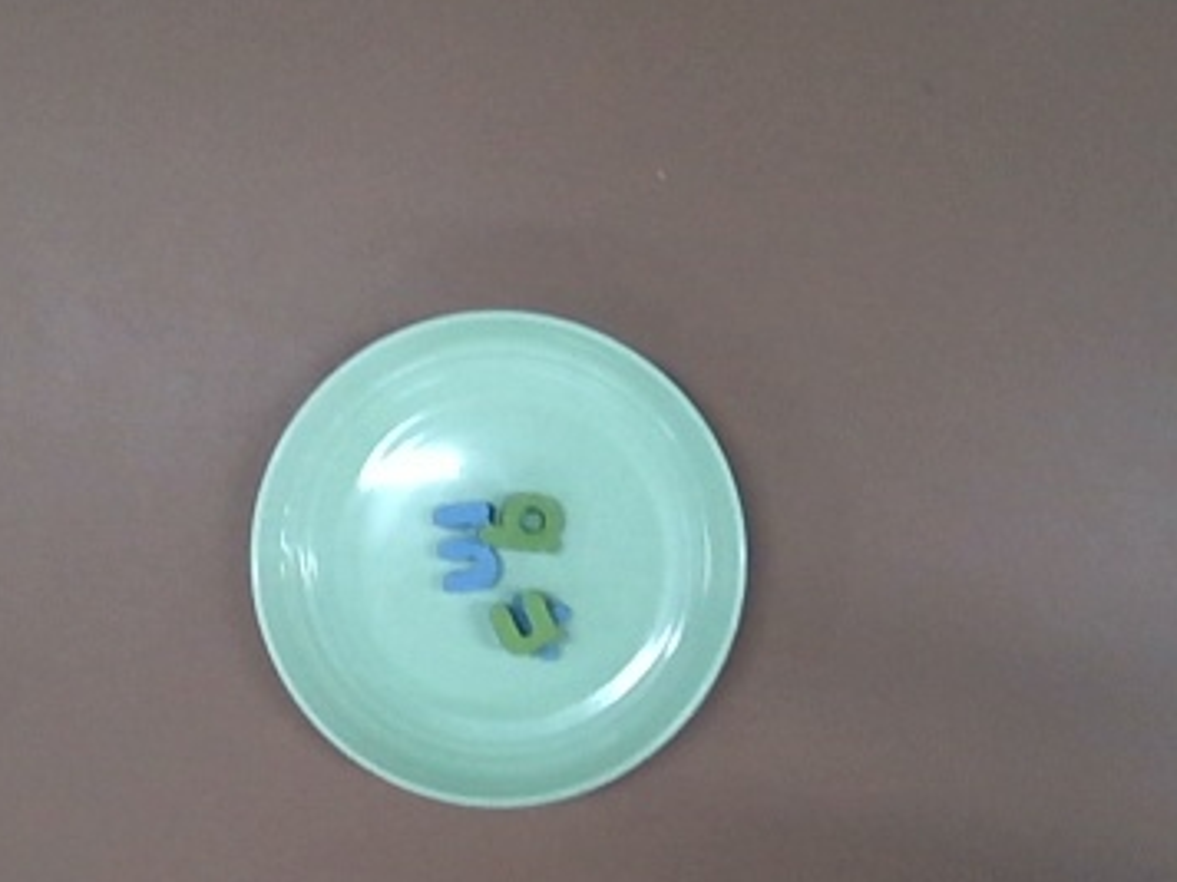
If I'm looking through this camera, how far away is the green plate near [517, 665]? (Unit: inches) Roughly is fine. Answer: 21in.
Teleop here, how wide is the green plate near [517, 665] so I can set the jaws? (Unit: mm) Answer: 199mm.
